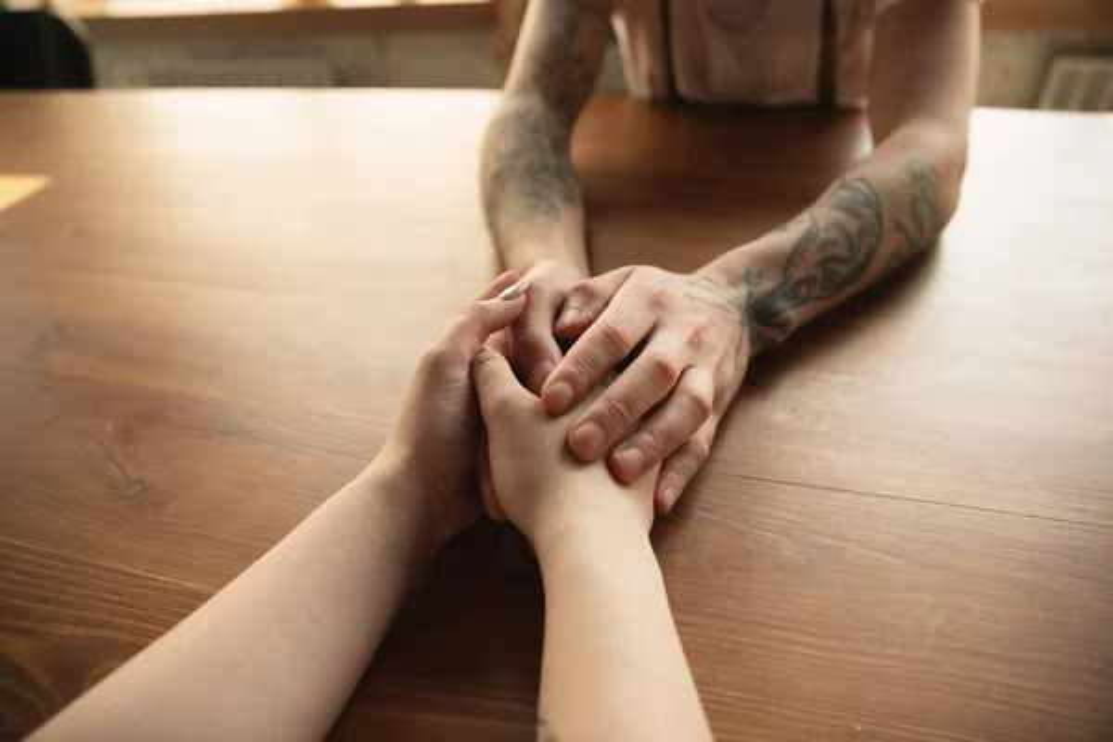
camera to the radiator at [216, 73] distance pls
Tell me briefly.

Looking through the camera, the radiator at [216, 73] is about 2.86 meters away.

